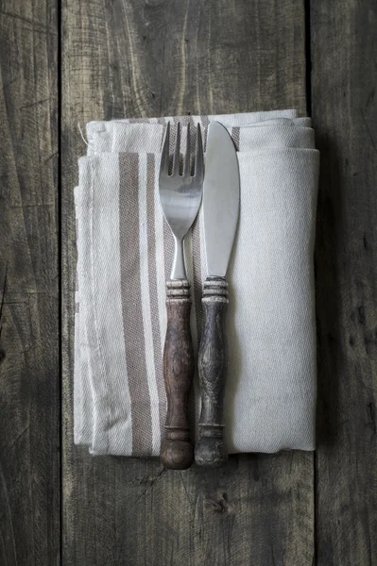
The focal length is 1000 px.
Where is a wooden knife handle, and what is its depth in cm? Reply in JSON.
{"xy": [212, 374], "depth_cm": 58.9}
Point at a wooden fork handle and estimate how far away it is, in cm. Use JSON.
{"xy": [178, 376], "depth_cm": 59.3}
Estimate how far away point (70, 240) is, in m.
0.64
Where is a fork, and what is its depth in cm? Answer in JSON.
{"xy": [179, 298], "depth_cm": 59.4}
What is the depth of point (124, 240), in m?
0.61
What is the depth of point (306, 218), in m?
0.60
